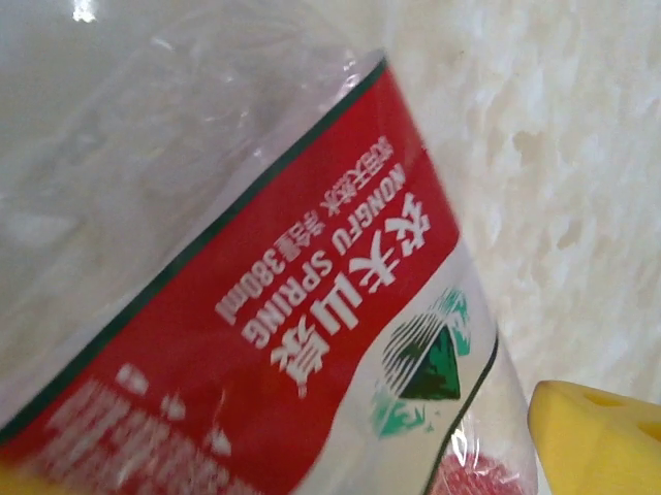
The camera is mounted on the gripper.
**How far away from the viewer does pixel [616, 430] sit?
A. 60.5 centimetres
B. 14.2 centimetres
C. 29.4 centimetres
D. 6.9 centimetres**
D. 6.9 centimetres

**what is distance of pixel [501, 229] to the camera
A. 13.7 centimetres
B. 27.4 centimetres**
A. 13.7 centimetres

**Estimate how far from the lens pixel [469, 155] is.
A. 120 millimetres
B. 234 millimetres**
A. 120 millimetres

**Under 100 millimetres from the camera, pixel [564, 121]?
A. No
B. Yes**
A. No

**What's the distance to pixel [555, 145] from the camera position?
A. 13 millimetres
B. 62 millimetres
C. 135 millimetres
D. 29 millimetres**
C. 135 millimetres

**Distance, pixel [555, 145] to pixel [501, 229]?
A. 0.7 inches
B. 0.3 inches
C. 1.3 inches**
C. 1.3 inches

